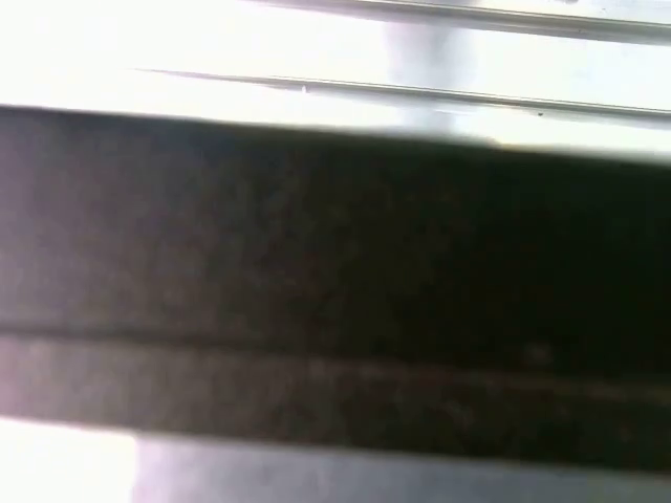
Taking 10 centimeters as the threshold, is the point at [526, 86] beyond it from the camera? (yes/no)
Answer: Yes.
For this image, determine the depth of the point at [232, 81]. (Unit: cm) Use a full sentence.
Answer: The point at [232, 81] lies at roughly 19.7 centimeters from the camera.
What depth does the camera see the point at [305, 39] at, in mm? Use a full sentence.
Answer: Relative to the camera, the point at [305, 39] sits at a depth of 195 millimeters.
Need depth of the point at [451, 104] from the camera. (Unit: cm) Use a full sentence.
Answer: The camera sees the point at [451, 104] at a depth of 19.8 centimeters.
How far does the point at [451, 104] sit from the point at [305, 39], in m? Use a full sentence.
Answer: Measured point to point, the point at [305, 39] and the point at [451, 104] are 0.076 meters apart.
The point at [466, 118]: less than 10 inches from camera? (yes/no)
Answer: Yes.
